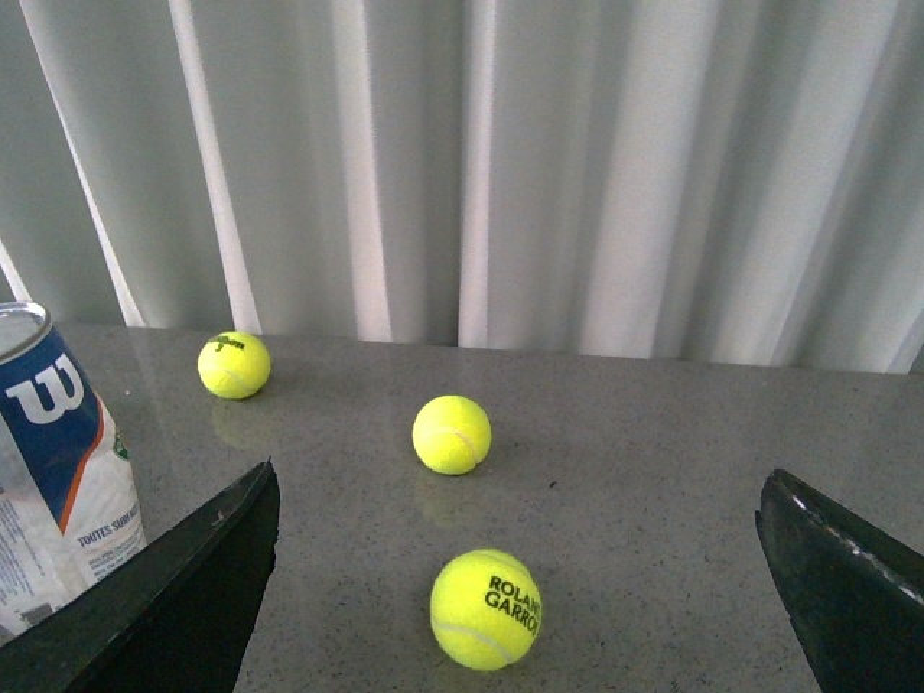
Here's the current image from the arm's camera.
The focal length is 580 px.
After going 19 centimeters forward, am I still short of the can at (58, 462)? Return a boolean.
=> false
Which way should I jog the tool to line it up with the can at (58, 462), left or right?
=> left
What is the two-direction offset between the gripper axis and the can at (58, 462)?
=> left 18.8 centimeters, down 9.9 centimeters
